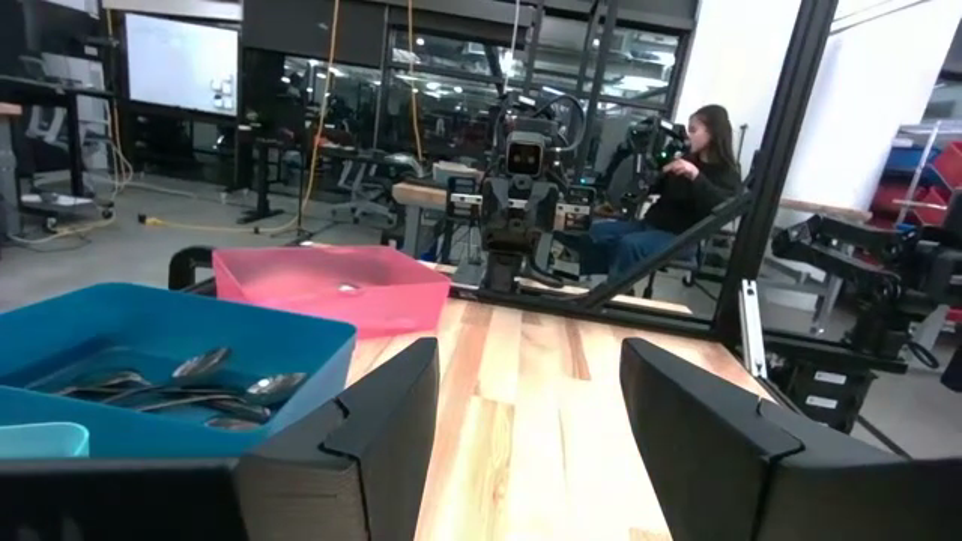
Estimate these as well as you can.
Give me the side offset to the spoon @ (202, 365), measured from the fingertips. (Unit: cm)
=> 26.0 left
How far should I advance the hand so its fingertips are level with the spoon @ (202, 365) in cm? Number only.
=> 27.4
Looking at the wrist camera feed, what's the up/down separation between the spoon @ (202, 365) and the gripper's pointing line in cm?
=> 16.4 down
